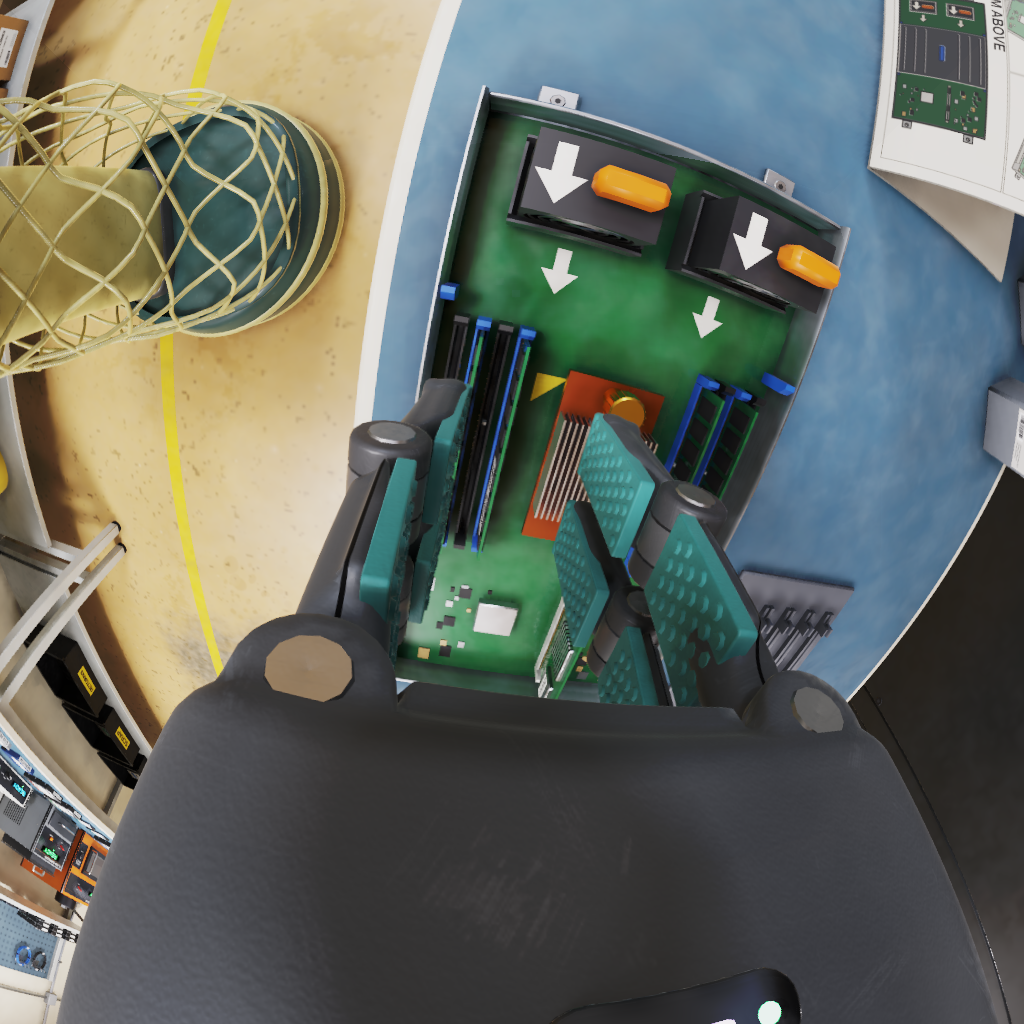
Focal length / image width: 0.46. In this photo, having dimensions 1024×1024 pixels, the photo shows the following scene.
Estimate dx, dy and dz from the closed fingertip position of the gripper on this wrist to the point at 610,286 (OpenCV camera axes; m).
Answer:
(0.053, -0.123, 0.108)

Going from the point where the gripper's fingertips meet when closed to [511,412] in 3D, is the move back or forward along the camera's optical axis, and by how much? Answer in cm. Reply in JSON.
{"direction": "forward", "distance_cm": 11.2}

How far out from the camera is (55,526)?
130.7cm

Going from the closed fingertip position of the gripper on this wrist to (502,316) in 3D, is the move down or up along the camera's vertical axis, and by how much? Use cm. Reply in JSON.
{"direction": "up", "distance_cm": 10.6}

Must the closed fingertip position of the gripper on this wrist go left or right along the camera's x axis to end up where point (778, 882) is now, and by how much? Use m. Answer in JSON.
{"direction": "right", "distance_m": 0.020}

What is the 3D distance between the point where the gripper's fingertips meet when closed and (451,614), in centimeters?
24.8

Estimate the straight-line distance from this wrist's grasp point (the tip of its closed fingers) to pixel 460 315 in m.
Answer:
0.147

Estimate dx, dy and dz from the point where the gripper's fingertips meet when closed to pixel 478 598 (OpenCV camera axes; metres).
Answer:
(-0.027, 0.068, 0.220)

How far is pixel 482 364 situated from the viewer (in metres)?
0.260

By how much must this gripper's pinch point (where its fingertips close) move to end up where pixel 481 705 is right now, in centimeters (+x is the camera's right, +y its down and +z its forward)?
(-0.4, 2.2, -8.6)

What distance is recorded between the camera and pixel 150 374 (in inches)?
41.44

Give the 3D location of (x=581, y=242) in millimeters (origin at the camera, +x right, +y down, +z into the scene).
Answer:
(38, -146, 224)

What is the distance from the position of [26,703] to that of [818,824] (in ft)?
9.082

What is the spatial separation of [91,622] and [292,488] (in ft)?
5.114

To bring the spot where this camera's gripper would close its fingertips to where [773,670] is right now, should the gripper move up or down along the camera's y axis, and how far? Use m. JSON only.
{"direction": "down", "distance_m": 0.026}

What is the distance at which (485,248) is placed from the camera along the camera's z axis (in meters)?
0.226

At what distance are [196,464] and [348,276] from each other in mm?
747

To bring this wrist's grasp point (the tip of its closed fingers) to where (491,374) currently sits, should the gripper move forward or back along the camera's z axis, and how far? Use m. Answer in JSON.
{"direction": "forward", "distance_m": 0.127}

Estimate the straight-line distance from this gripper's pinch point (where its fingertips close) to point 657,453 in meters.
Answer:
0.190

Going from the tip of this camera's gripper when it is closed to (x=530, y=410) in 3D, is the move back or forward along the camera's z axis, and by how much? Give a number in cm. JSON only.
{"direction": "forward", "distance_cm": 14.6}
